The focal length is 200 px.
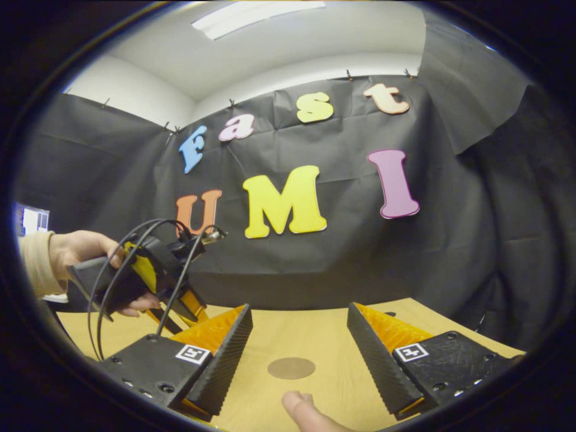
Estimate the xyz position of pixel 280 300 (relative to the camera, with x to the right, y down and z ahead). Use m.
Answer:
(-0.033, 0.367, 0.678)

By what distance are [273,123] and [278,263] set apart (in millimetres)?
827

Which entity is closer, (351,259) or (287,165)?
(351,259)

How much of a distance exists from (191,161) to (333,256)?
1.068 m

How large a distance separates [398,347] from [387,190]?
65.0cm

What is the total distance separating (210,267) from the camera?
0.788 metres

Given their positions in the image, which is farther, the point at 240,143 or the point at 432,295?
the point at 240,143

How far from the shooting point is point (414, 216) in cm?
56.5

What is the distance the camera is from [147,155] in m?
1.138

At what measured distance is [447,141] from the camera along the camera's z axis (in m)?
0.534

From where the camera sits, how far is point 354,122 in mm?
789

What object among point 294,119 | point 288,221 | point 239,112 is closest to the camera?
point 288,221

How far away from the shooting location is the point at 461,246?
0.451m

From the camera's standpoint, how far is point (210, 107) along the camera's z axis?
1.868 m

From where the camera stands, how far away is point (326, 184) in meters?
0.751

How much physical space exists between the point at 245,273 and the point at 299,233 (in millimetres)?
287

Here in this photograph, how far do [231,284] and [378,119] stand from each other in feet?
3.502

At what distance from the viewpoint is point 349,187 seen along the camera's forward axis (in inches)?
27.75

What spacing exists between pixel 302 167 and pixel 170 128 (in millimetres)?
1443

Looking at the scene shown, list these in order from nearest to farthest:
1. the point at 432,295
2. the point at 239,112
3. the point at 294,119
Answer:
1. the point at 432,295
2. the point at 294,119
3. the point at 239,112

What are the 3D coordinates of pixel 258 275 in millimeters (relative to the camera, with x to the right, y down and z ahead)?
(-118, 266, 724)

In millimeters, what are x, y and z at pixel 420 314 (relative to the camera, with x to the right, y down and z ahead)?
(373, 319, 380)
